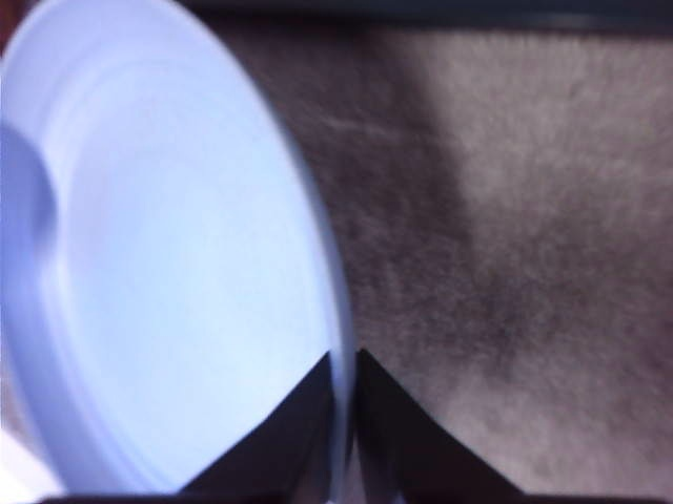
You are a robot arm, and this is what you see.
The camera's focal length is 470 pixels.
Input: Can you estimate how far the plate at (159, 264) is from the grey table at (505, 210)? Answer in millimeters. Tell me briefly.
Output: I'd say 122 mm.
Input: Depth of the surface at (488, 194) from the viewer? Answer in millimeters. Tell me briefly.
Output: Roughly 122 mm.
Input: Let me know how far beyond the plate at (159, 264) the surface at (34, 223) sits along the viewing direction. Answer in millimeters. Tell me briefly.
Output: 30 mm more distance.
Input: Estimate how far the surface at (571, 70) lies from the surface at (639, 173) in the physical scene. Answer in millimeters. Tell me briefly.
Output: I get 28 mm.
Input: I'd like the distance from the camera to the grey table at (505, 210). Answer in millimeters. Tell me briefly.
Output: 121 mm.
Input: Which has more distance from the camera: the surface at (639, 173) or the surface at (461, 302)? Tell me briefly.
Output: The surface at (461, 302) is the farther one.
